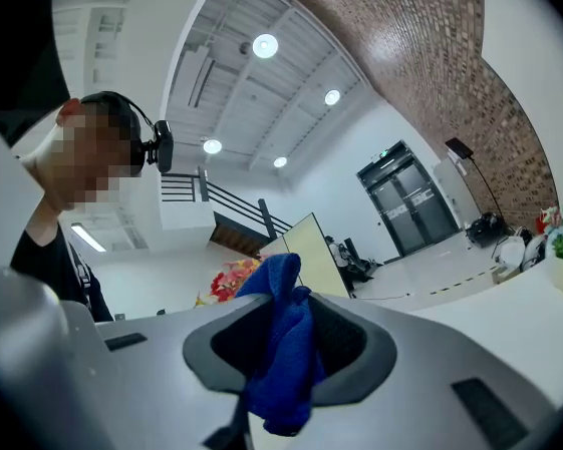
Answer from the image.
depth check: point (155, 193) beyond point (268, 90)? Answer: No
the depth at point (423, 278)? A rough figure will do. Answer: 2.0 m
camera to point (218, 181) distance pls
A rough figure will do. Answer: 5.2 m
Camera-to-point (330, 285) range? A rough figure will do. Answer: 2.2 m
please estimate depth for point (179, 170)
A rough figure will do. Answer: 4.5 m
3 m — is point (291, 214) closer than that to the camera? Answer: No
